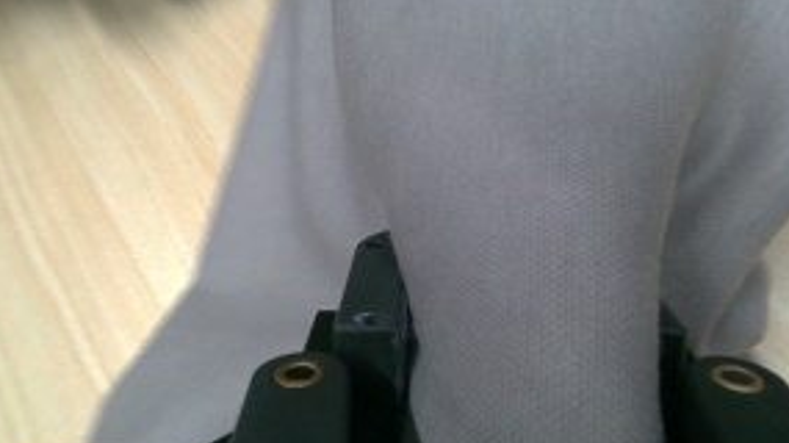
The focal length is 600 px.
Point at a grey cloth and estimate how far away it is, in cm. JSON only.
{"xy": [577, 78], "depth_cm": 7.8}
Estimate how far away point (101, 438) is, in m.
0.149
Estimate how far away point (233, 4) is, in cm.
21.4
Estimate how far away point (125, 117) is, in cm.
20.2
